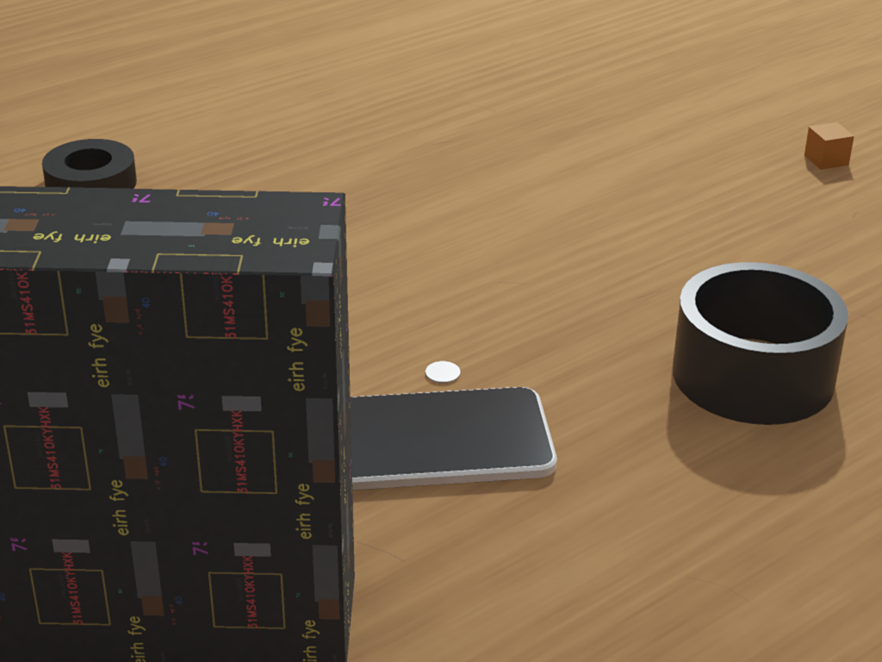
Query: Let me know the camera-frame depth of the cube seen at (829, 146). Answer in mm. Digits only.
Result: 1090
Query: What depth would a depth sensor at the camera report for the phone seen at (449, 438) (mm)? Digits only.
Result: 824
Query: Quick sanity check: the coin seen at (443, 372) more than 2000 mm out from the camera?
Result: no
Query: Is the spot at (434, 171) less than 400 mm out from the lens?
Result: no
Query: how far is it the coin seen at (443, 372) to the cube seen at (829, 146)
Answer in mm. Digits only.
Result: 372
